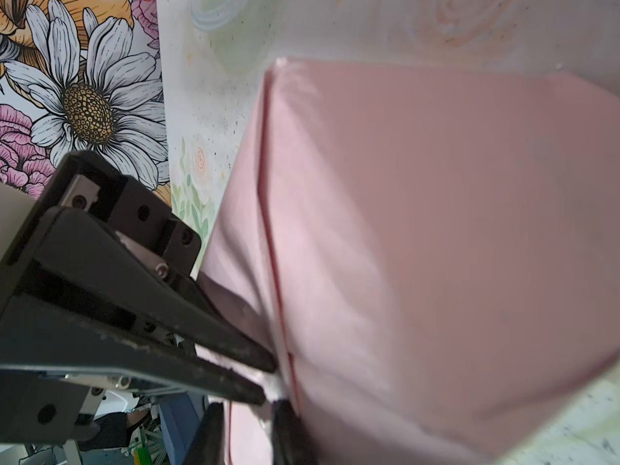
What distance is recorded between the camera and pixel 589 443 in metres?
0.167

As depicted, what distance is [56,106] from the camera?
513 mm

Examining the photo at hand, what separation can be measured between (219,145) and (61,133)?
0.360 meters

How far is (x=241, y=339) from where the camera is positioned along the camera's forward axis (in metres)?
0.083

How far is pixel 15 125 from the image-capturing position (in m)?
0.482

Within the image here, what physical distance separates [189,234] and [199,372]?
0.088m

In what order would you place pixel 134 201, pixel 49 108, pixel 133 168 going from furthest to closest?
pixel 133 168
pixel 49 108
pixel 134 201

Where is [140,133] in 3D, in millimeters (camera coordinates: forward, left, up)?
(617, 346, 188)

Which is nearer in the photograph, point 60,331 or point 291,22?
point 60,331

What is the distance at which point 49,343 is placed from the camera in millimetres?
82

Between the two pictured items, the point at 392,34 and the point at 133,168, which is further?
the point at 133,168

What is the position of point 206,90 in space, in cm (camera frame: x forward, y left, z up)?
(41.5, 13.8, 17.4)

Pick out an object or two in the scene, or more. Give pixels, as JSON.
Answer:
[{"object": "paper", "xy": [475, 250]}]

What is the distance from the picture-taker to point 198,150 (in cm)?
47.3

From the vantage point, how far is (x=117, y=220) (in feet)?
0.424

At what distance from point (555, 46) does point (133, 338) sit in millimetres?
183

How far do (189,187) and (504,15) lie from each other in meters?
0.472

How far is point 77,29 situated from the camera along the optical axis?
49.9 centimetres
